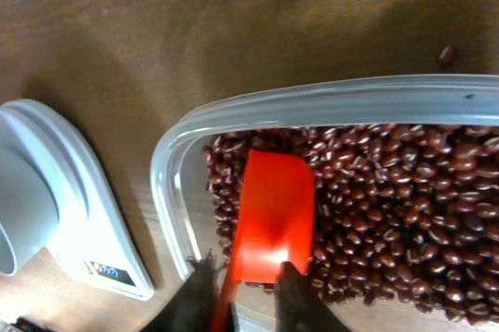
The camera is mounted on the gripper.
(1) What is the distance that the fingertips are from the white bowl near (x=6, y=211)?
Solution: About 8.9 in from the white bowl near (x=6, y=211).
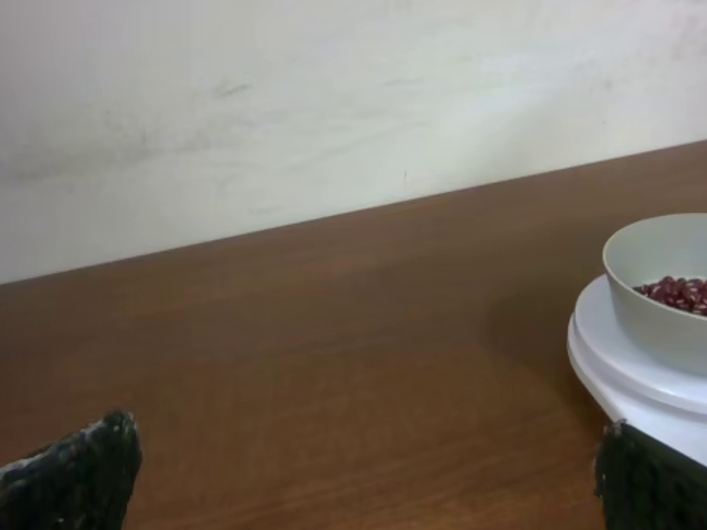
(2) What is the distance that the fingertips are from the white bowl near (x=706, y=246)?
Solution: About 12.5 in from the white bowl near (x=706, y=246).
